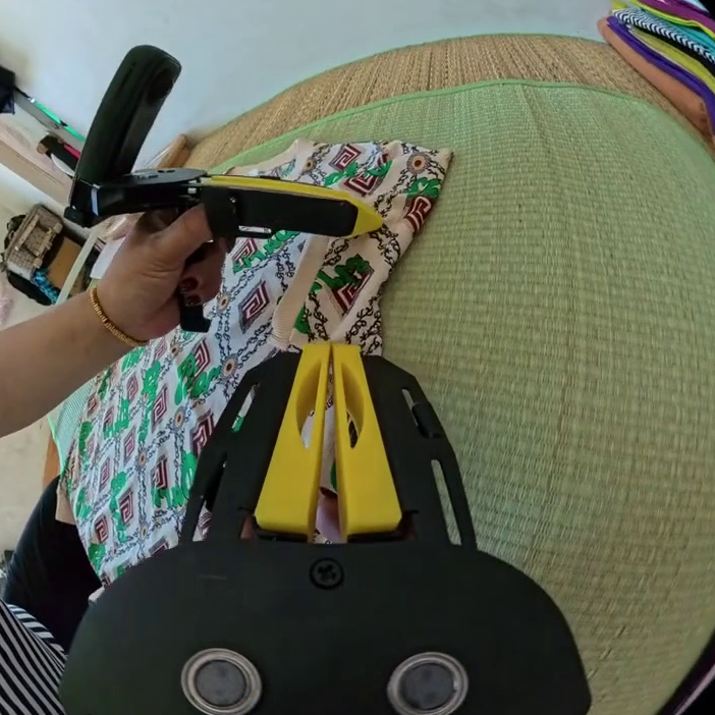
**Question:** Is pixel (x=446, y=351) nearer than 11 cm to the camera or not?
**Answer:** No.

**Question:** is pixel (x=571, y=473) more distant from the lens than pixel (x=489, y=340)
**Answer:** No.

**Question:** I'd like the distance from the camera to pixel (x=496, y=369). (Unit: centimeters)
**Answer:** 15.2

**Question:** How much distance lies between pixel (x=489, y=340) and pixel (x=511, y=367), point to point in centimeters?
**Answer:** 2.0

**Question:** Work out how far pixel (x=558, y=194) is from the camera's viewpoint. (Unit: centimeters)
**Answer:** 16.4

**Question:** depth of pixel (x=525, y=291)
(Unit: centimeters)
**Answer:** 15.7

